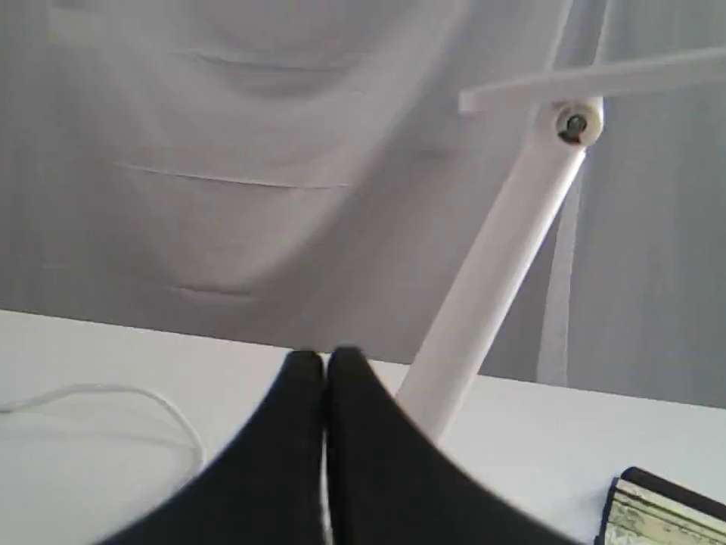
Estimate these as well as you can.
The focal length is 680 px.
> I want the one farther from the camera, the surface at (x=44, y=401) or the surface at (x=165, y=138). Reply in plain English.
The surface at (x=165, y=138) is further.
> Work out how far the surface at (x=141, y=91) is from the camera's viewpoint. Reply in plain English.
Depth: 4.6 ft.
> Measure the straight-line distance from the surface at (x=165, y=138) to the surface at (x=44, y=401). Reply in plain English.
It comes to 3.1 ft.
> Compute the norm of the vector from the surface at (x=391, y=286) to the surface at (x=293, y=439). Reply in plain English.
About 4.7 ft.
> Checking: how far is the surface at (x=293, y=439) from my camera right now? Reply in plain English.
0.3 ft, roughly.
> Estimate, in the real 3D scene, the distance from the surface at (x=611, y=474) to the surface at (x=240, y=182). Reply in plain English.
About 3.4 ft.
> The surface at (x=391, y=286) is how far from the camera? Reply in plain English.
About 5.0 ft from the camera.
